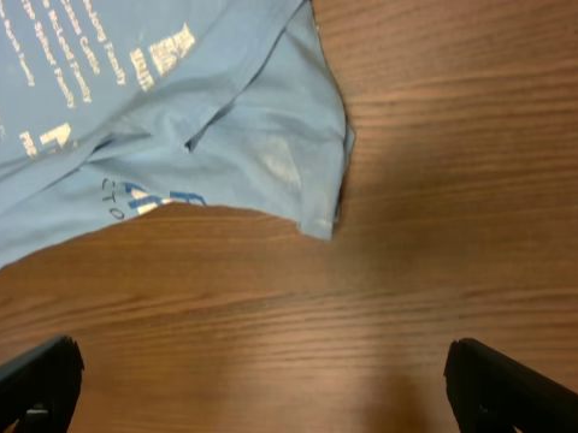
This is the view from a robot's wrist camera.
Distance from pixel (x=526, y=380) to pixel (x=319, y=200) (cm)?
26.0 cm
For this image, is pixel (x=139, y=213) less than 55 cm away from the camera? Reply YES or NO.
YES
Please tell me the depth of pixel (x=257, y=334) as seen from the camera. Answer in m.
0.374 m
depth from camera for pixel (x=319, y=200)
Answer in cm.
32.8 cm
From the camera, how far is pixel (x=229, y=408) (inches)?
15.8 in
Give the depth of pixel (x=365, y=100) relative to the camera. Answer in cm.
30.5 cm
